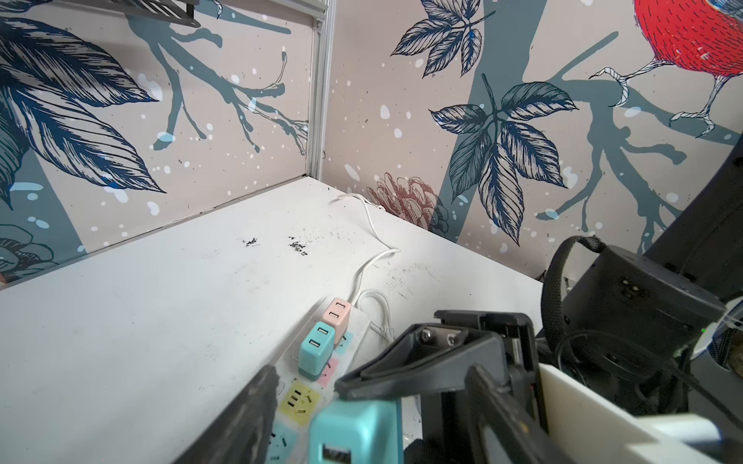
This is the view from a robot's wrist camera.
Are both of these false from the camera's view: 'the power strip is left of the gripper' and 'the gripper is right of the power strip'? -> No
If a flash went off at the camera, which object would its light reach first, the power strip or the teal plug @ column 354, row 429? -> The teal plug
To touch the teal plug, would the camera have to travel farther than the power strip is from it? -> No
